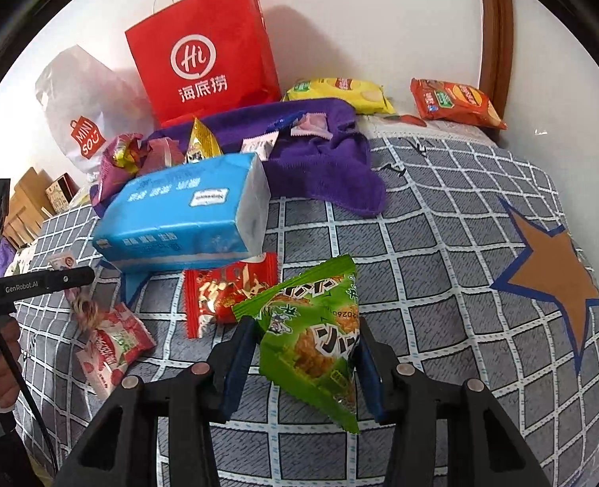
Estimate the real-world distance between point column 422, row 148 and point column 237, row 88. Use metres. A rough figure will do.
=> 0.30 meters
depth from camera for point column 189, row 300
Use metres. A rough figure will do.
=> 0.15 meters
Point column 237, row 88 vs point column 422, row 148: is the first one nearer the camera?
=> no
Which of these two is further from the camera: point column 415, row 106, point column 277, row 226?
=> point column 415, row 106
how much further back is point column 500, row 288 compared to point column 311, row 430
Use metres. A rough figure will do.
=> 0.03 meters
